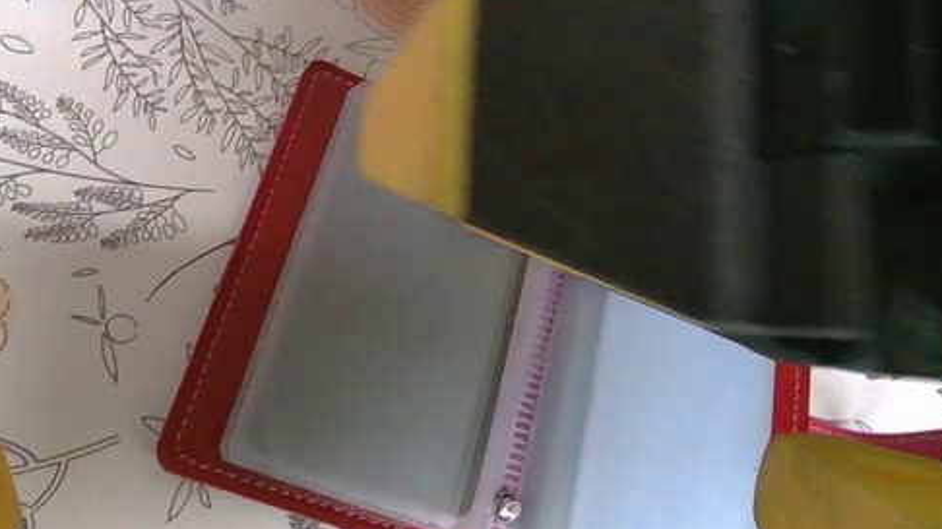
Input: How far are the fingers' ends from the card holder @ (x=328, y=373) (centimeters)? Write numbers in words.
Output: Eight centimetres
